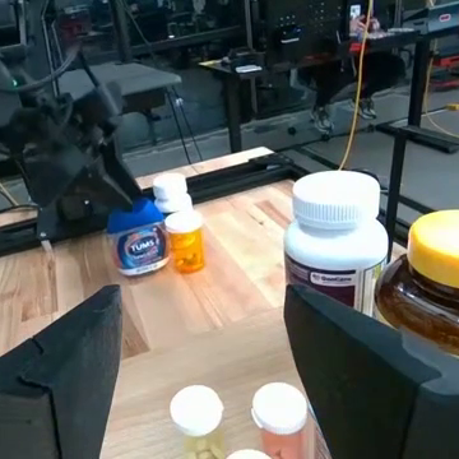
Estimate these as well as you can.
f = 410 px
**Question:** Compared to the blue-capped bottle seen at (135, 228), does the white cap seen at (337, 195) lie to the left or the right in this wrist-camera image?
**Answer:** Right.

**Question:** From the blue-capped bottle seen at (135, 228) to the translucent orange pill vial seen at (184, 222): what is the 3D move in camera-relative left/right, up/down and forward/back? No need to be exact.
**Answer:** Right: 56 mm, up: 7 mm, forward: 2 mm.

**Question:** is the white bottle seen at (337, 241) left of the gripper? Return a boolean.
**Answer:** False

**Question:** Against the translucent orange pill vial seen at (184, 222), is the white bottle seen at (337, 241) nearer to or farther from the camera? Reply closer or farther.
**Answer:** Closer.

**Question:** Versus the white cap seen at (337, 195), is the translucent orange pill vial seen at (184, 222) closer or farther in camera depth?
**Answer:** Farther.

